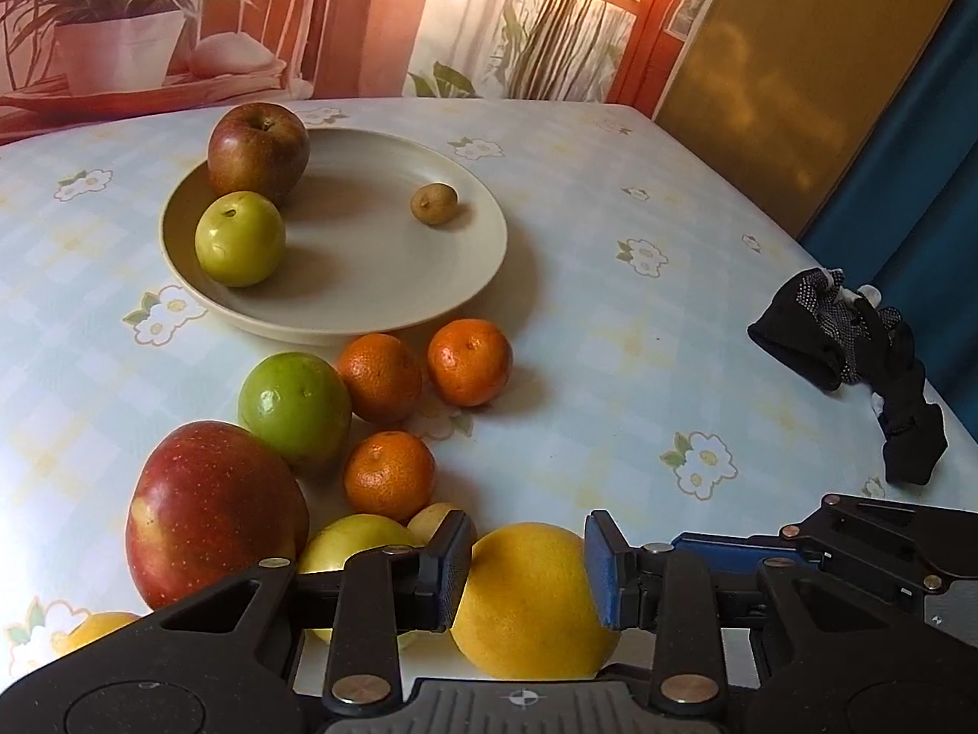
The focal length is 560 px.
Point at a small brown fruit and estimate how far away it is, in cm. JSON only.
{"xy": [434, 203], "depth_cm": 31.4}
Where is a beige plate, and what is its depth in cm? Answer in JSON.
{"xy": [364, 266], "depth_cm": 29.0}
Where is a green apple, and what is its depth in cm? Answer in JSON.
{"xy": [239, 230], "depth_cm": 22.8}
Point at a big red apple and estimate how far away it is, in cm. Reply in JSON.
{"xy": [219, 502], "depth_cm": 13.7}
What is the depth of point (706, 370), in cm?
32.7
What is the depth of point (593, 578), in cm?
13.3
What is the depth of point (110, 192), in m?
0.274
